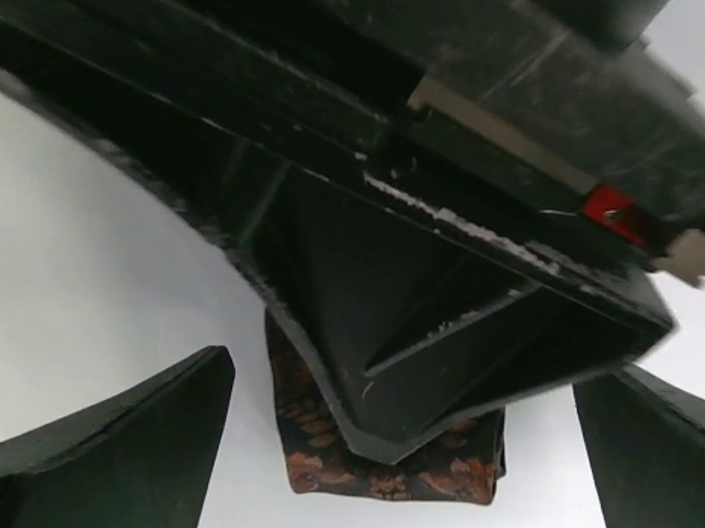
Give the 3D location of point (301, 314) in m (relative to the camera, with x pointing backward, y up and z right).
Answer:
(-0.097, -0.008, -0.008)

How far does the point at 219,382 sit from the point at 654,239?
0.343ft

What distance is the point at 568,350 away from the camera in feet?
0.294

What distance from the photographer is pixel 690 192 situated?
64 mm

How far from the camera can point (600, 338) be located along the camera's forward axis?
0.086 meters

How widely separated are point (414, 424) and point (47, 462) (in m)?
0.064

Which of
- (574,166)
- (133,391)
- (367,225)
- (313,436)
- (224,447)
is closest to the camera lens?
(574,166)

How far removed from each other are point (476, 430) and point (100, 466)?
0.082 meters

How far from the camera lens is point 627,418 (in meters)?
0.108

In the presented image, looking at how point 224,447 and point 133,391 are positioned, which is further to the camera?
point 224,447

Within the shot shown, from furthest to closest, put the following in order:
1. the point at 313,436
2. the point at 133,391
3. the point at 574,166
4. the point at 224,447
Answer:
the point at 224,447, the point at 313,436, the point at 133,391, the point at 574,166

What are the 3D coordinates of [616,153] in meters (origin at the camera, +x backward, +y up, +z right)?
(-0.061, 0.012, 0.028)

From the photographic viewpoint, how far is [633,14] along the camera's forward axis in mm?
59

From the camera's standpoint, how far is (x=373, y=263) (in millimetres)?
88

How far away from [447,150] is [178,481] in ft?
0.288

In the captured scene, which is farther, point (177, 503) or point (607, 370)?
point (177, 503)

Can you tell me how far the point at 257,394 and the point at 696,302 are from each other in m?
0.124

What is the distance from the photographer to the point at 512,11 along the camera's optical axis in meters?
0.051

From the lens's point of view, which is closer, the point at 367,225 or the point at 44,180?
the point at 367,225

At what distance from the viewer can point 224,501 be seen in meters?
0.181

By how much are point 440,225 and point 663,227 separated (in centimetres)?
2.8

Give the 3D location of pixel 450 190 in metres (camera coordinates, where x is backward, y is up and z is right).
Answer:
(-0.071, 0.009, 0.012)

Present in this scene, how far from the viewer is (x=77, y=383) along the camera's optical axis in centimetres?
17.7
